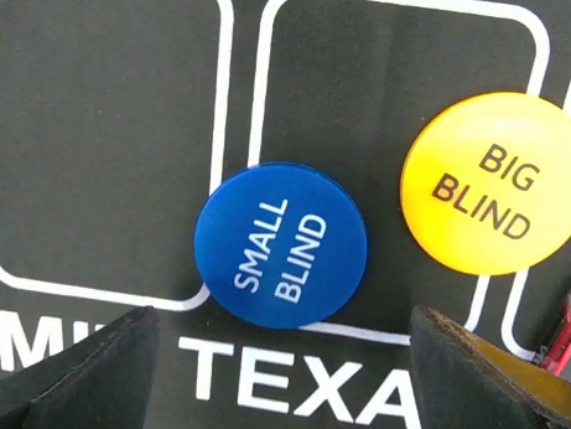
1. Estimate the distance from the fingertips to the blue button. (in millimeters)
It measures 31 millimeters.
